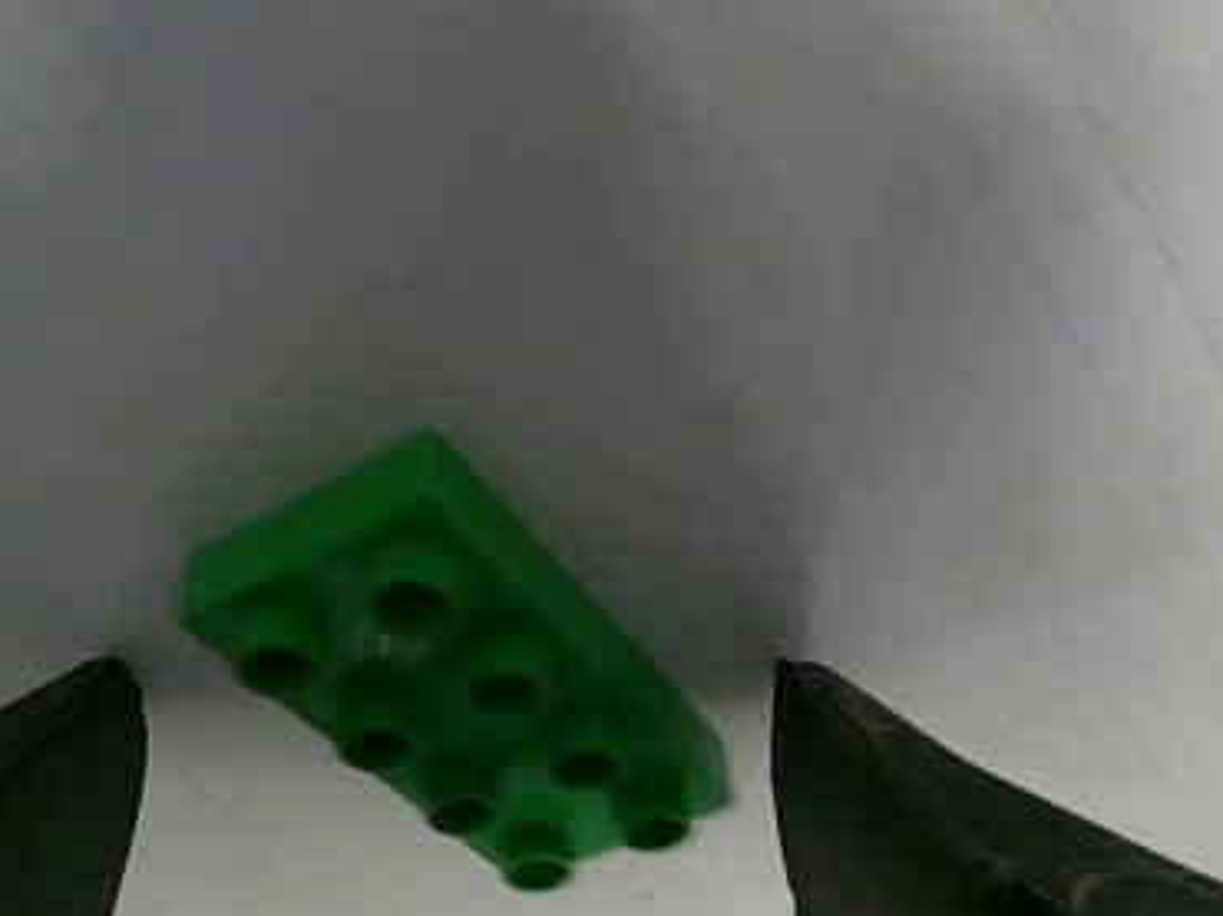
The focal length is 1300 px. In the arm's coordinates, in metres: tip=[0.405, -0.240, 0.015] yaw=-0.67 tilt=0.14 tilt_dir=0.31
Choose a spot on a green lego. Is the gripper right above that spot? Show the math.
Green lego: pixel (385, 603)
Going straight down, the gripper lands at: (450, 687)
Gap right in the picture ≈ -0.007 m
Gap up in the picture ≈ 0.025 m
Picture right, in the arm's axes = (cos(yaw), sin(yaw)) = (cos(-0.67), sin(-0.67)) = (0.784, -0.621)
Picture up, in the arm's axes = (-sin(yaw), cos(yaw)) = (0.621, 0.784)
Move = gap right × picture right + gap up × picture up = -0.007 × (0.784, -0.621) + 0.025 × (0.621, 0.784) = (0.010, 0.024) m
New position = tip + move = (0.405, -0.240) + (0.010, 0.024) = (0.415, -0.216) m
Length of the move = √(0.010² + 0.024²) = 0.026 m
Lined up (within 0.02 m)? 0.026 ≥ 0.02, so no
